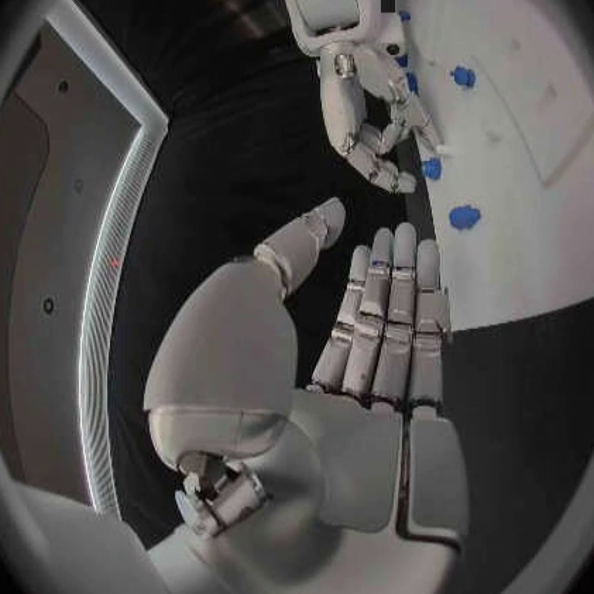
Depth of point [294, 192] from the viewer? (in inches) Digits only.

28.9

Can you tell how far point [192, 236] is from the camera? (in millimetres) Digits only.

869

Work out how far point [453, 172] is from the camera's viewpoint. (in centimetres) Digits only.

14.7

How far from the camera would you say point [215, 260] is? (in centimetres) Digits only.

79.9

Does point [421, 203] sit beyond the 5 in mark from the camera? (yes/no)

Yes

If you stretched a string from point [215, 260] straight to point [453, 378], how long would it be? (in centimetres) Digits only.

85.7

